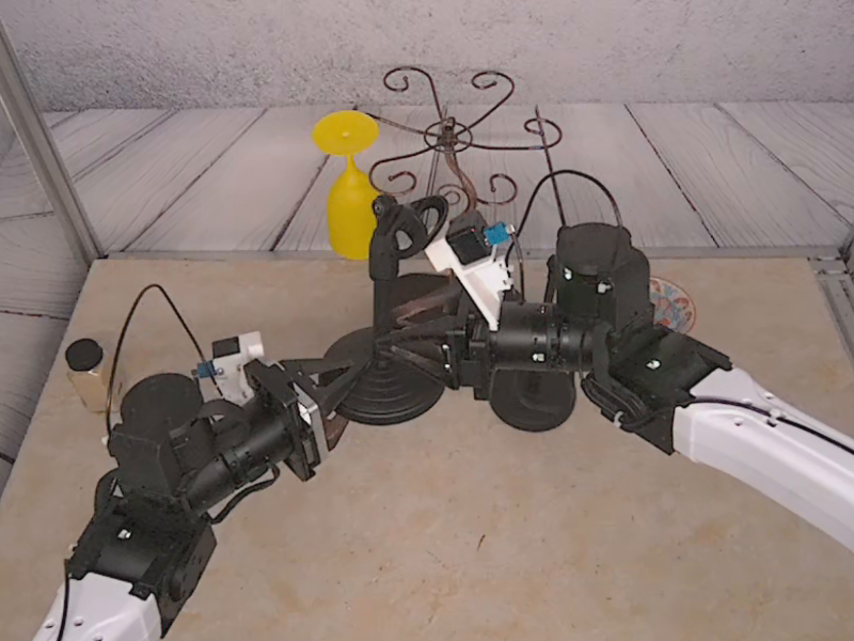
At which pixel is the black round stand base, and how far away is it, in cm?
(539, 400), 106.4 cm
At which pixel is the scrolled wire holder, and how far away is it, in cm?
(458, 140), 92.1 cm
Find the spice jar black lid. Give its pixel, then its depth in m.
(84, 354), 0.992 m
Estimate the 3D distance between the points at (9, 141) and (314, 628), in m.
0.736
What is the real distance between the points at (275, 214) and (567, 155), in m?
0.441
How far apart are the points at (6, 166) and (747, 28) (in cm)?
95.7
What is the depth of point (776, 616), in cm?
88.0
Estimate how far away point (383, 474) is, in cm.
99.7
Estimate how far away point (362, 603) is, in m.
0.893
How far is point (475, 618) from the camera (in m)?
0.882
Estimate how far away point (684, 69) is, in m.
1.046
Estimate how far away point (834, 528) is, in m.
0.508
